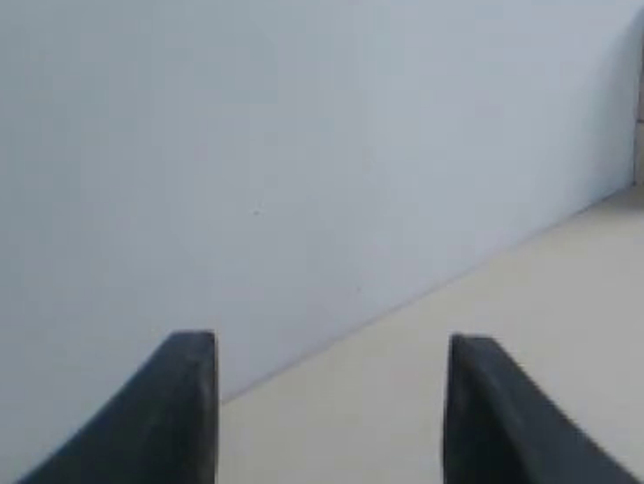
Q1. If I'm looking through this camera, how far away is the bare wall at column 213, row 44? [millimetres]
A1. 609 mm

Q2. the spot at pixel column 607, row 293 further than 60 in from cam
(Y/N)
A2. N

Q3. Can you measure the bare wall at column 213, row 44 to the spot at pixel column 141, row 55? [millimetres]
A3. 56 mm

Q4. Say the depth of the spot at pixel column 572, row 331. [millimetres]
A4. 802 mm

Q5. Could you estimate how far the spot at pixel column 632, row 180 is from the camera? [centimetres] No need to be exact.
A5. 101 cm

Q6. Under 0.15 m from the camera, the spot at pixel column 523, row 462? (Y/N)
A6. Y

